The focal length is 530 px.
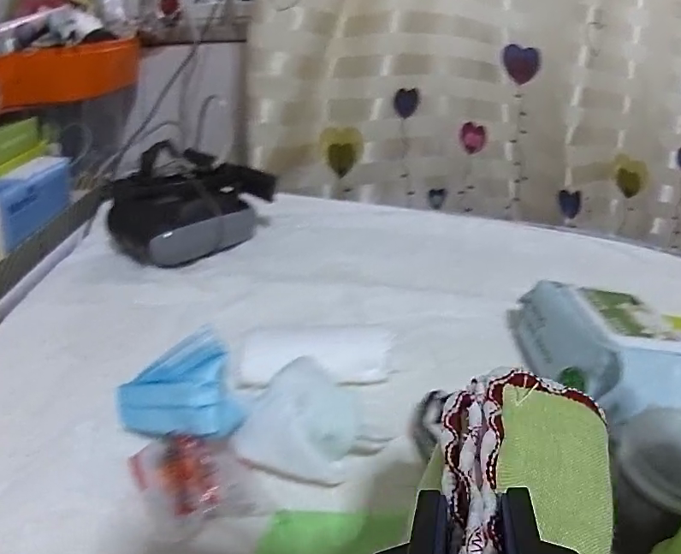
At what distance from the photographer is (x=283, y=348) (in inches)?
13.07

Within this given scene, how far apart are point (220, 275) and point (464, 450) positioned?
0.365 metres

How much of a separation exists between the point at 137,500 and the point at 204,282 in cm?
23.2

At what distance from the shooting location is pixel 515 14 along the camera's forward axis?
2.273 feet

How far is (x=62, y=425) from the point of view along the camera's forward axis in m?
0.285

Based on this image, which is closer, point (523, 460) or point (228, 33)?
point (523, 460)

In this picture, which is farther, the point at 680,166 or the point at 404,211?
the point at 680,166

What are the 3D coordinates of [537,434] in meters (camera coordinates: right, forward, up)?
(0.056, 0.139, -0.045)

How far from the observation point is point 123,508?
237 mm

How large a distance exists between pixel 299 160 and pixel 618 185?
51.9 centimetres

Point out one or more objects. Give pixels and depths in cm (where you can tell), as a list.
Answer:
- white sock [299,421]: 25.0 cm
- green cloth [556,464]: 13.1 cm
- small clear packet [184,481]

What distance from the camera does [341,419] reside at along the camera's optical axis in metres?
0.255

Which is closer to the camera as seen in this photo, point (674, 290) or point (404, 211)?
point (674, 290)

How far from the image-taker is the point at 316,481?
26.0 cm

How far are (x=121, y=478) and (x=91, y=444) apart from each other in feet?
0.116

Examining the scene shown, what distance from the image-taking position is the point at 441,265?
497mm

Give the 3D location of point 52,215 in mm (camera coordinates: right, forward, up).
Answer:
(-322, 522, 79)

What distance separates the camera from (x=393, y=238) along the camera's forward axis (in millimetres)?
549
